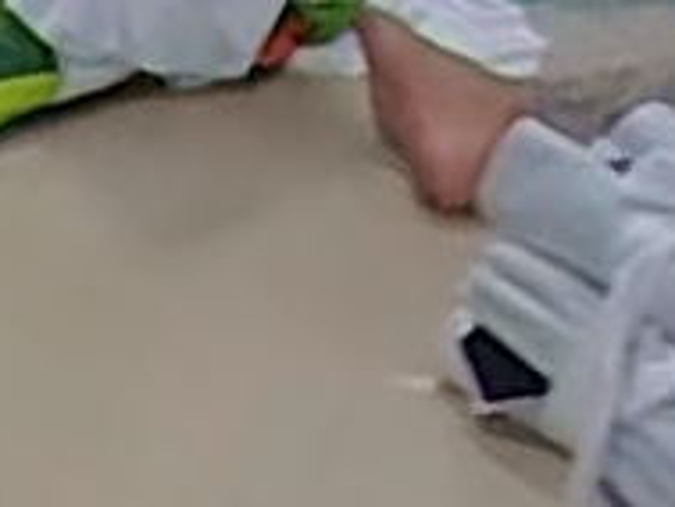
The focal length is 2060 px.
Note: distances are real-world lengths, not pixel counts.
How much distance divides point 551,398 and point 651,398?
9.1cm

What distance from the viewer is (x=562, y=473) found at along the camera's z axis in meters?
1.261

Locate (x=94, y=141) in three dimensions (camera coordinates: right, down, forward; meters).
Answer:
(-0.202, -0.094, 1.708)

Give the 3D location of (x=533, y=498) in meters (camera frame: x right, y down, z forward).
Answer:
(0.121, 0.151, 1.289)

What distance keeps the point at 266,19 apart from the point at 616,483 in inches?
28.17

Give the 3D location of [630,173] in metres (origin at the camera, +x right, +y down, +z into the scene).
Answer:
(0.177, -0.048, 1.282)

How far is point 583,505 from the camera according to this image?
1.251m

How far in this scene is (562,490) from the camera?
4.163 feet

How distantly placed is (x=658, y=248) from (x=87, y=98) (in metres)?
0.636

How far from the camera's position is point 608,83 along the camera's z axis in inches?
73.12

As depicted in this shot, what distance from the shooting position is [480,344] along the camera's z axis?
1296mm

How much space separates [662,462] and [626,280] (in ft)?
0.411

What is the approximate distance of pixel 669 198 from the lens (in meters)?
1.262

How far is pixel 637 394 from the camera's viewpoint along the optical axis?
1183mm

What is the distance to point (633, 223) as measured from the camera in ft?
4.118

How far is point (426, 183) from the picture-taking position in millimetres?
1716
